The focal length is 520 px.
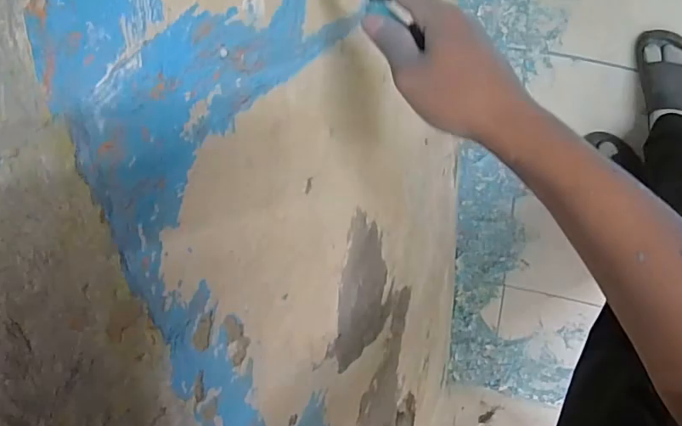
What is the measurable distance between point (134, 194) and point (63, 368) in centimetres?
8.8

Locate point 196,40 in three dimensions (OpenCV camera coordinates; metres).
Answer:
(-0.077, -0.098, 0.270)

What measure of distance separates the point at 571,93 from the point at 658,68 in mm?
188

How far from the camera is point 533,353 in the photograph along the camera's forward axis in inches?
53.74

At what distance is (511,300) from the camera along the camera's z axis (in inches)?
50.46

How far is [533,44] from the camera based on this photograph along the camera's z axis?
0.923m

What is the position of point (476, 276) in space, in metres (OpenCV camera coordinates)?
(0.340, 0.153, 1.283)

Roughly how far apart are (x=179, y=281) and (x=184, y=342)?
37 millimetres

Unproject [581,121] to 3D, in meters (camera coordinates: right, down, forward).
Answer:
(0.471, -0.205, 0.960)

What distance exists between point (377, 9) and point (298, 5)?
0.195ft

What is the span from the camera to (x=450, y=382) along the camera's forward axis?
1.531 metres

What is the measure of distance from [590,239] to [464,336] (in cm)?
119.0

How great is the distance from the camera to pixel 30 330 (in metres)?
0.181

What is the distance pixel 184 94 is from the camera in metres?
0.266

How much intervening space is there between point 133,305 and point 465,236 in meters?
1.067

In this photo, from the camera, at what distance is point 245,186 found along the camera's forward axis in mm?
335

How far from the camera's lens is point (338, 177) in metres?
0.483

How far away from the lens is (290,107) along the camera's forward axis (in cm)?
37.8
